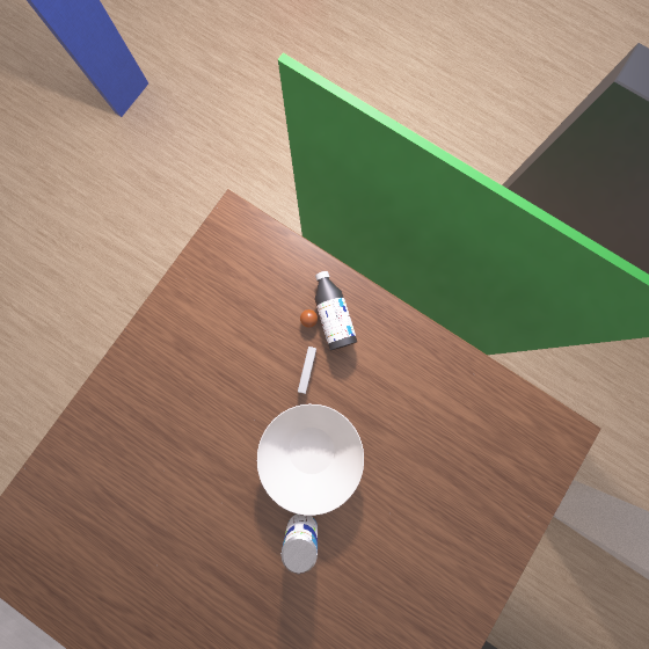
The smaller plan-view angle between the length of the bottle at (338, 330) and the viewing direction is 21°.
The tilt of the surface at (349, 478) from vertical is 33°.
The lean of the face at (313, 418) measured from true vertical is 41°.
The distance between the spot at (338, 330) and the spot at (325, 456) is 27.8 cm.
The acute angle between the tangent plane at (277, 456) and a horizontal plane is 49°.
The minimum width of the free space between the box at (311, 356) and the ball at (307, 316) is 4.3 cm.
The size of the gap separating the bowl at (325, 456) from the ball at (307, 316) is 17.4 cm.
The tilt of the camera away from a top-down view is 8°.
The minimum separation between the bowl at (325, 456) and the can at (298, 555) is 2.2 cm.
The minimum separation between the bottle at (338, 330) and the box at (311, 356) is 2.7 cm.
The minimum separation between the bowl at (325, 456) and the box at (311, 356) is 4.0 cm.
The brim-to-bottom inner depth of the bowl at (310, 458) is 7.7 cm.
